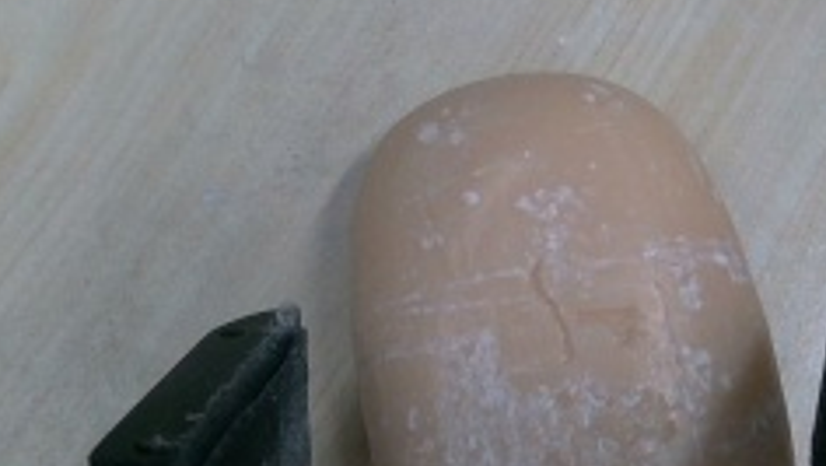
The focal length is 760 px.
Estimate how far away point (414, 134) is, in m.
0.109
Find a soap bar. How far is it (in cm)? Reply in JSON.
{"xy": [575, 422], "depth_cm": 9.8}
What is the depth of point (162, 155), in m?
0.126
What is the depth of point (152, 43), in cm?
12.9
